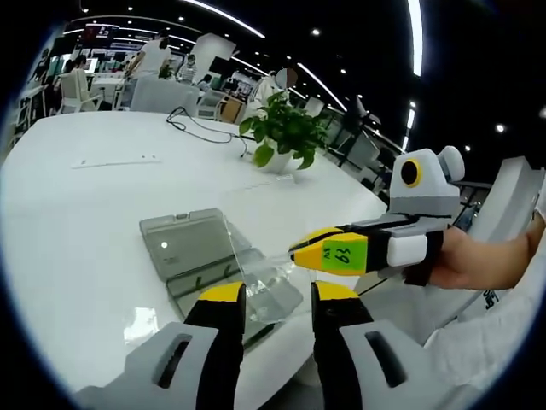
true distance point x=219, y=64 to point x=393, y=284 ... 14 ft
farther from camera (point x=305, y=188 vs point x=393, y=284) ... point x=305, y=188
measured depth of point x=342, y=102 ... 15 ft
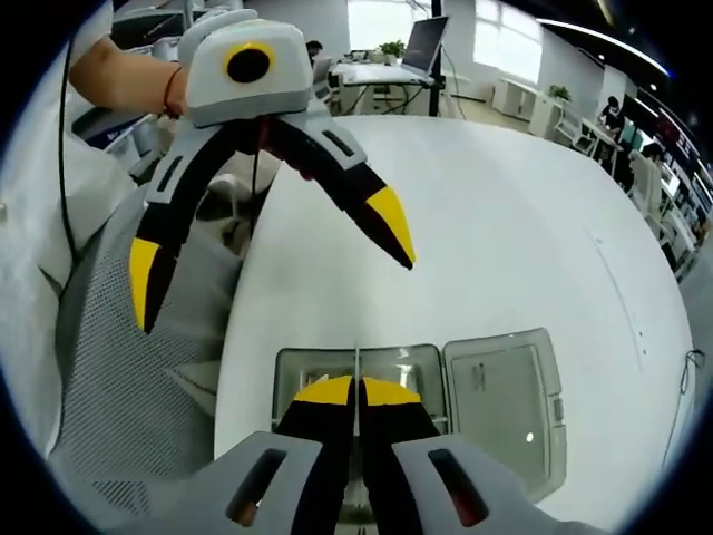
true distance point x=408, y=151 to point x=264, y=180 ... 2 ft
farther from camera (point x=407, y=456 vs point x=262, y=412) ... point x=262, y=412
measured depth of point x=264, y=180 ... 3 ft
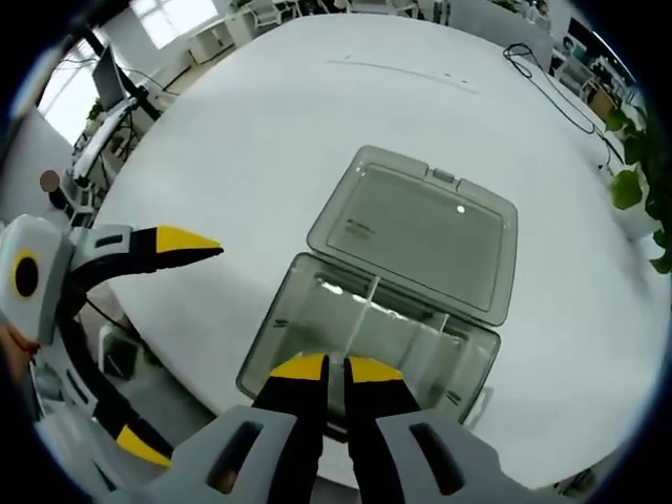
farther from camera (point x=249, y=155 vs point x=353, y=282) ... point x=249, y=155
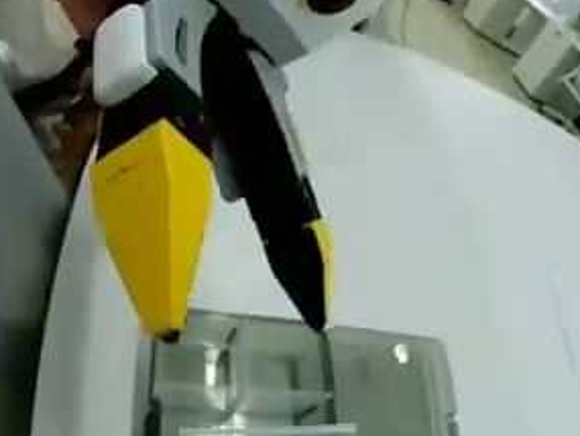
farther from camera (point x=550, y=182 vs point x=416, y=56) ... point x=416, y=56
